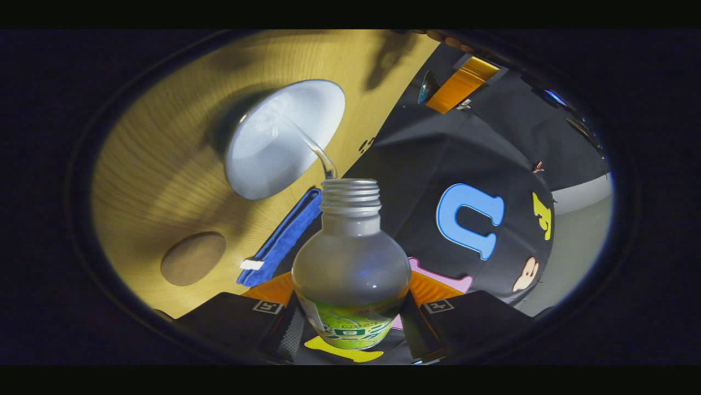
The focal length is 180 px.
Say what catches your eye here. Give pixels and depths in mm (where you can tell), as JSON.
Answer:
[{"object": "round brown coaster", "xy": [193, 258]}, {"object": "teacup", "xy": [279, 140]}, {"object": "bottle", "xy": [350, 263], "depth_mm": 79}, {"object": "towel", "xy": [279, 242], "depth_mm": 333}]

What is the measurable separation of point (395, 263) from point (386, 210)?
52.0cm

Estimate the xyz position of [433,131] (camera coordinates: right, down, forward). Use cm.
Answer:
(28.8, -28.1, 52.4)

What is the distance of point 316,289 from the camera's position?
77 millimetres

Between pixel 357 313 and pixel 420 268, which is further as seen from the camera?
pixel 420 268

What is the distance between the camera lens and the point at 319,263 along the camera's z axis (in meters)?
0.081

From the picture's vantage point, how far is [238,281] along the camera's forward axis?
24.4cm

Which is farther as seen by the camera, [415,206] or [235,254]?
[415,206]

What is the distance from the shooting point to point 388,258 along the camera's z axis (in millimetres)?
86

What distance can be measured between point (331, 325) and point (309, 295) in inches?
1.20

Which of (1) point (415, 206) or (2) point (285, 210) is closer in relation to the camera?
(2) point (285, 210)

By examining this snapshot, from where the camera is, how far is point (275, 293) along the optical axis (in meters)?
0.088

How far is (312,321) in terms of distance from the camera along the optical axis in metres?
0.089

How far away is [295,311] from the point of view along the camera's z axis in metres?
0.078

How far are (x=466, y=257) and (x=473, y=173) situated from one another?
12.74 inches

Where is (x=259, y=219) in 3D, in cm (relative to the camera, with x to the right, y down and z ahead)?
(-13.6, 2.9, 23.1)

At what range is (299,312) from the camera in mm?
86

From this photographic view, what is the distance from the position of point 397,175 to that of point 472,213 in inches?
11.98
